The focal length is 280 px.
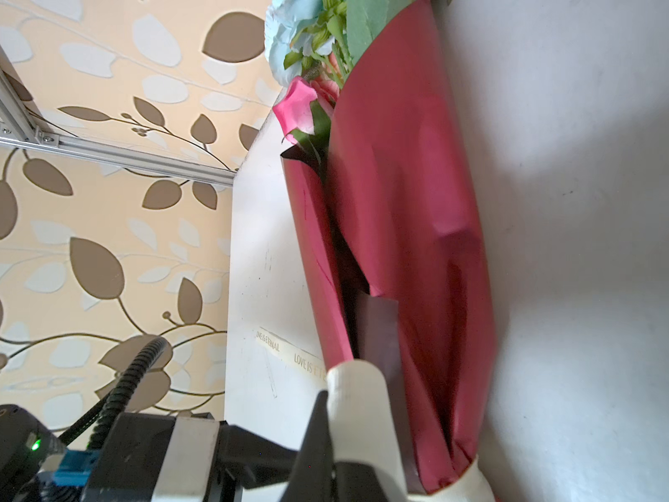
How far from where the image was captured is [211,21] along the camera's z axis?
0.384 metres

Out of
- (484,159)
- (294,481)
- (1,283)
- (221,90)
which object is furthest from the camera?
(1,283)

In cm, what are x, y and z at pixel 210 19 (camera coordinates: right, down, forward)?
(-17.2, -30.0, 38.1)

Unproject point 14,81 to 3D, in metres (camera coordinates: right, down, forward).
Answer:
(-0.548, -0.272, 0.473)

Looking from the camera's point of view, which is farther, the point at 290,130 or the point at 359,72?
the point at 290,130

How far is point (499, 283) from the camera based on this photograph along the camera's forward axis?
0.461 feet

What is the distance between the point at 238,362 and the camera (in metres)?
0.576

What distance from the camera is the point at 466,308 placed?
0.133 m

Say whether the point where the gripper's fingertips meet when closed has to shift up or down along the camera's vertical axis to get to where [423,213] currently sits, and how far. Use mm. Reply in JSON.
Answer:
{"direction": "up", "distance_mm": 66}

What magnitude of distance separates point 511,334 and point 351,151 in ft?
0.384

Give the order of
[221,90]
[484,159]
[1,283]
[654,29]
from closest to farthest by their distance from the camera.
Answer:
[654,29]
[484,159]
[221,90]
[1,283]

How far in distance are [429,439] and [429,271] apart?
0.227 feet

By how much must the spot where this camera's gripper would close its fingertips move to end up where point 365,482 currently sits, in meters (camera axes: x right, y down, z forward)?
(0.008, -0.003, -0.036)

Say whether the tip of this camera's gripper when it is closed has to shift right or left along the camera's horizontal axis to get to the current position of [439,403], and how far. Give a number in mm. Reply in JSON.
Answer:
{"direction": "right", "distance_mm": 51}

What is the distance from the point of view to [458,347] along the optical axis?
0.134m

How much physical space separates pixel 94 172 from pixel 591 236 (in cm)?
89.3

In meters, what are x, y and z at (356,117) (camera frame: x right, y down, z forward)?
(0.012, -0.068, 0.151)

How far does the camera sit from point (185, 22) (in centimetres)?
38.4

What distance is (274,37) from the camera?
9.05 inches

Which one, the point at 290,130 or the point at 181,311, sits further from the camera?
the point at 181,311

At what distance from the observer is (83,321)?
0.613 meters

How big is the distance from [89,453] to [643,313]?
0.866 ft

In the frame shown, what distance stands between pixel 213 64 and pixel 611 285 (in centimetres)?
54.8

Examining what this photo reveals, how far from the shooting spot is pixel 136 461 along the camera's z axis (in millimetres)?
143

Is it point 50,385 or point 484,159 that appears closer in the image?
point 484,159

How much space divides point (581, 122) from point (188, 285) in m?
0.793

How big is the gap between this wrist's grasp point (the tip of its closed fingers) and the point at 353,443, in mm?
28
